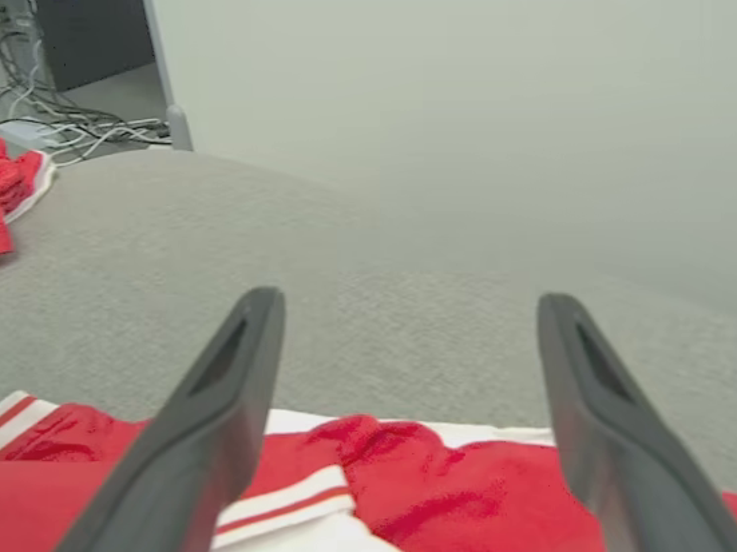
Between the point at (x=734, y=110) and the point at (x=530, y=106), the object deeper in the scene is the point at (x=530, y=106).
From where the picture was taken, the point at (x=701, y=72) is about 52 cm away.
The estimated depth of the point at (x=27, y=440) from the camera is 25 cm.
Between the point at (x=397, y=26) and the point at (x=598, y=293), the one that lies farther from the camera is the point at (x=397, y=26).
